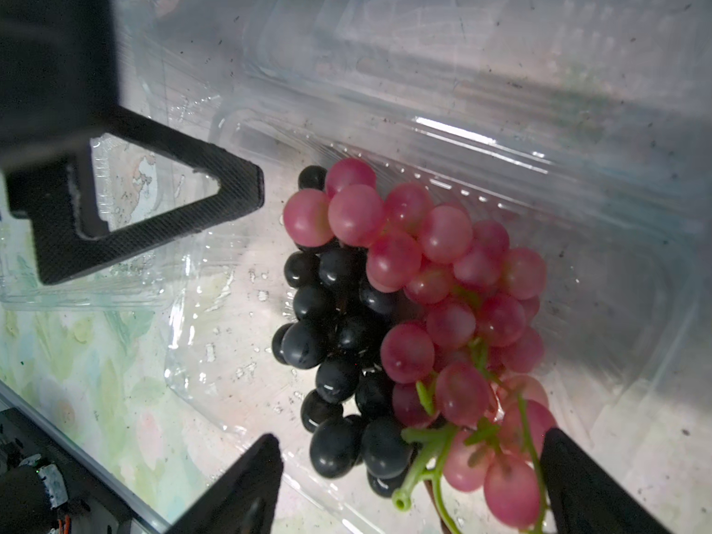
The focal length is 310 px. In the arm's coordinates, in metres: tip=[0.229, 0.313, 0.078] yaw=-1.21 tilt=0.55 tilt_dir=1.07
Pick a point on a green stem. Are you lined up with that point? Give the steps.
Green stem: pixel (533, 451)
Spot straight below the gripper: (414, 421)
Offset right in the image ≈ 0.038 m
Offset up in the image ≈ -0.002 m
Image right, in the arm's axes = (cos(yaw), sin(yaw)) = (cos(-1.21), sin(-1.21)) = (0.353, -0.936)
Image up, in the arm's axes = (-sin(yaw), cos(yaw)) = (0.936, 0.353)
Move = offset right · image right + offset up · image up = 0.038 · (0.353, -0.936) + (-0.002) · (0.936, 0.353) = (0.012, -0.036) m
New position = tip + move = (0.229, 0.313) + (0.012, -0.036) = (0.241, 0.277) m
Length of the move = √(0.012² + (-0.036)²) = 0.038 m
Lined up (within 0.02 m)? 0.038 ≥ 0.02, so no
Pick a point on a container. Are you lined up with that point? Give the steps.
Container: pixel (576, 106)
Spot straight below the gripper: (414, 421)
Offset right in the image ≈ 0.052 m
Offset up in the image ≈ 0.109 m
Image right, in the arm's axes = (cos(yaw), sin(yaw)) = (cos(-1.21), sin(-1.21)) = (0.353, -0.936)
Image up, in the arm's axes = (-sin(yaw), cos(yaw)) = (0.936, 0.353)
Move = offset right · image right + offset up · image up = 0.052 · (0.353, -0.936) + 0.109 · (0.936, 0.353) = (0.120, -0.010) m
New position = tip + move = (0.229, 0.313) + (0.120, -0.010) = (0.349, 0.303) m
Length of the move = √(0.120² + (-0.010)²) = 0.120 m
Lined up (within 0.02 m)? 0.120 ≥ 0.02, so no
